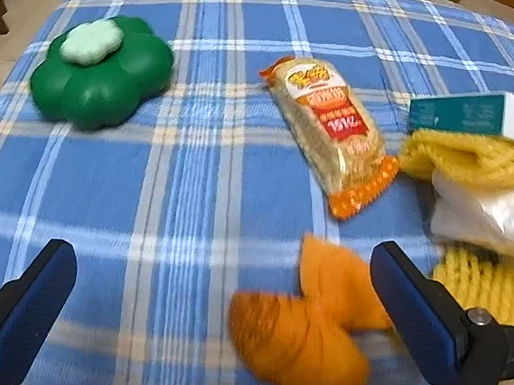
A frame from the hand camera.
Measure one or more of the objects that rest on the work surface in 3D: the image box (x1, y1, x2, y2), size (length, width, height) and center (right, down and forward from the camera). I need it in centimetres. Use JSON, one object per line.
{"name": "packaged snack", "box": [260, 56, 398, 220], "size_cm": [9.5, 4.5, 2.2], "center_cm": [4.1, -3.4, 18.6]}

